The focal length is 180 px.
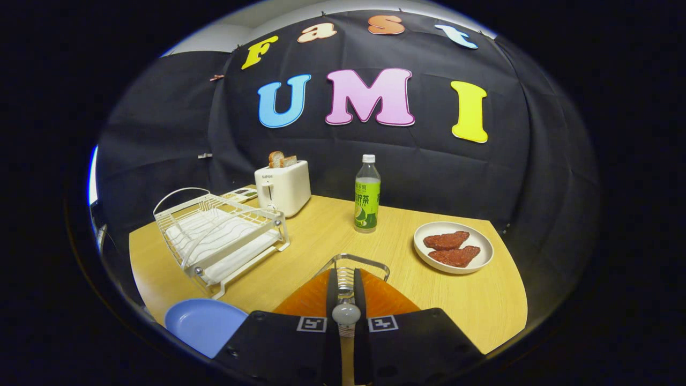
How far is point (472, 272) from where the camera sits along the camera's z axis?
0.806ft

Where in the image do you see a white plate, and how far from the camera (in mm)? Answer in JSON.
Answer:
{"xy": [454, 248], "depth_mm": 332}

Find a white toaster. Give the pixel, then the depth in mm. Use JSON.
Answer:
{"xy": [282, 187], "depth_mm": 470}

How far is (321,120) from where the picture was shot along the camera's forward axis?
2.140 ft

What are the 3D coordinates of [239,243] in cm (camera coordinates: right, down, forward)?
(-19.5, 8.8, 26.2)

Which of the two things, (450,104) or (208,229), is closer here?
(208,229)

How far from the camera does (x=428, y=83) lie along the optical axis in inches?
18.80

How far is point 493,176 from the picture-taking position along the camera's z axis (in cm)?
53.4

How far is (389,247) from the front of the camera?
378 mm

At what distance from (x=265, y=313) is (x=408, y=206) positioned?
26.97 inches

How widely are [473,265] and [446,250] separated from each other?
7.9 centimetres

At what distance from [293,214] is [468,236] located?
502 mm

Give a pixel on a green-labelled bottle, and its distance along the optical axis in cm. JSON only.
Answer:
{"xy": [366, 195], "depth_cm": 40.8}

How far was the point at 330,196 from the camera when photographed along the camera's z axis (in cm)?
76.9

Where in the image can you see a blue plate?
[203,322]

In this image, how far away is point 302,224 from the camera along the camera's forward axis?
497 mm

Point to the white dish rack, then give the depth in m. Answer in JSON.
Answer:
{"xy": [220, 236], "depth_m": 0.370}

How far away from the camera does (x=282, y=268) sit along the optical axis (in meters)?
0.311

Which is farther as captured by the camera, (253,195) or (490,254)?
(253,195)

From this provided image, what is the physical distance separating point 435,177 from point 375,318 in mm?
654

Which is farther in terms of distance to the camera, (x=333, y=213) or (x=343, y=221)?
(x=333, y=213)

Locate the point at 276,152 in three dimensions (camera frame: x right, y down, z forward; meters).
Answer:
(-0.245, -0.186, 0.540)
